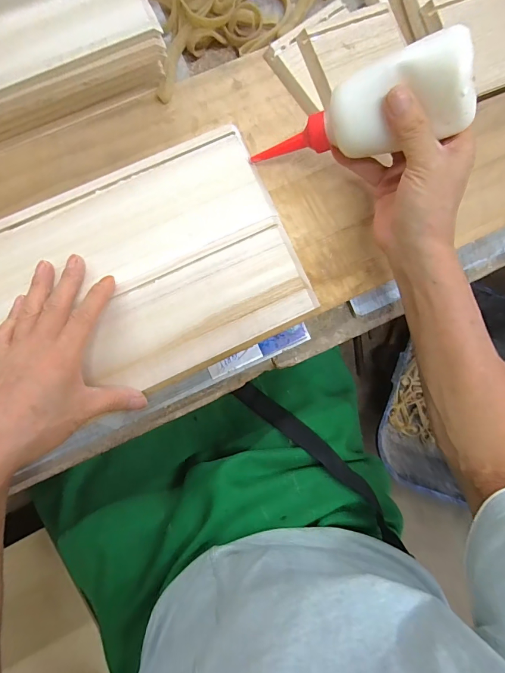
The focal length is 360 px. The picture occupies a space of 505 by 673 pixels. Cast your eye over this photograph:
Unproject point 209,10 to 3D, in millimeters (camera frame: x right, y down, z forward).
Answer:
(-41, -313, 344)

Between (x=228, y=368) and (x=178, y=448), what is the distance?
0.572 feet

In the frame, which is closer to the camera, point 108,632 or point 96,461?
point 108,632

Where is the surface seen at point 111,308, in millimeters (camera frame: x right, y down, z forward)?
(-125, -25, 316)

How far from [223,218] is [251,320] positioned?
9.7 cm

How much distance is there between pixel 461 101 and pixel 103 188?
0.288m

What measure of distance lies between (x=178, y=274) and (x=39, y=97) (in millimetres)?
172

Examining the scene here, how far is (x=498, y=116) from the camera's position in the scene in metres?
0.366

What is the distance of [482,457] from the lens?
289mm

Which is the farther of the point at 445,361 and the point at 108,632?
the point at 108,632

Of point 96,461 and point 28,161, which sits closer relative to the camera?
point 28,161

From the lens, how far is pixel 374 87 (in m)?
0.253

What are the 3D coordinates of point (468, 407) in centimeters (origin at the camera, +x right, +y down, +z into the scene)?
(17.5, 5.8, 28.9)

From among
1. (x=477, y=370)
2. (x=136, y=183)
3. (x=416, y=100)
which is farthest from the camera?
(x=136, y=183)

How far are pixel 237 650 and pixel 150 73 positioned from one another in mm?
448

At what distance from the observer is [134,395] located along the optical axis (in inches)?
12.14

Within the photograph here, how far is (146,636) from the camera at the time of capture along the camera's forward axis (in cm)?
32.0

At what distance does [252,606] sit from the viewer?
0.232m

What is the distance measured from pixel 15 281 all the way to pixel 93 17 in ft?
0.711

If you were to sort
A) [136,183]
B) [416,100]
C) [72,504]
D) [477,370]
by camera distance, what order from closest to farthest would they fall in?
[416,100] < [477,370] < [136,183] < [72,504]

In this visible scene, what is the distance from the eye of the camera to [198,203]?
1.083ft

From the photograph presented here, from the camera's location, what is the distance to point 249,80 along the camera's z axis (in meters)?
0.346

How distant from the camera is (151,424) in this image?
34.3 centimetres
